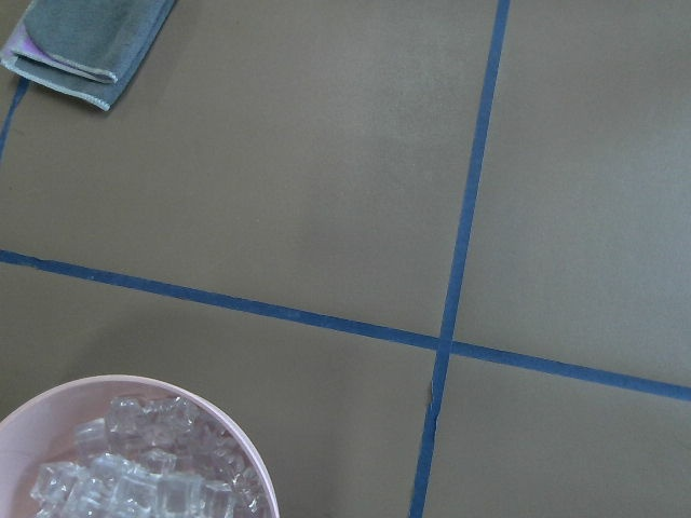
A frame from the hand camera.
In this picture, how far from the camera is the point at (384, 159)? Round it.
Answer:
Approximately 42 cm.
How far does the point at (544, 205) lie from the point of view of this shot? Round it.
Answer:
About 41 cm.
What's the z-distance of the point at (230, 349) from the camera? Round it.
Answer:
The camera is 39 cm from the point at (230, 349).
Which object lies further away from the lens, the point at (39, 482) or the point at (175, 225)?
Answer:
That would be the point at (175, 225).
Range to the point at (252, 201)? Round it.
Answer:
42 cm from the camera.
